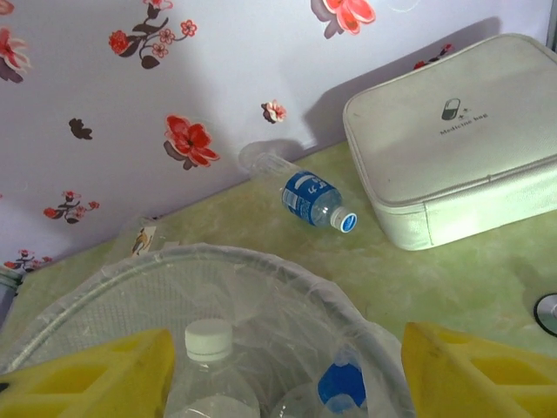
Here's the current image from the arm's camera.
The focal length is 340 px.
Along the camera's viewing axis, the white lidded medicine box @ [452, 148] is 14.9 inches out.
Taking depth into account, the spot at pixel [136, 403] and the white lidded medicine box @ [452, 148] are 15.6 inches apart.
Looking at the spot at pixel [233, 278] and the spot at pixel [278, 42], the camera sits closer to the spot at pixel [233, 278].
Out of the spot at pixel [203, 310] and the spot at pixel [332, 254], closest to the camera is the spot at pixel [203, 310].
In the comparison between the spot at pixel [136, 403] and the spot at pixel [145, 255], the closer to the camera is the spot at pixel [136, 403].
By my estimate, the spot at pixel [154, 179] is 25.5 inches from the camera.
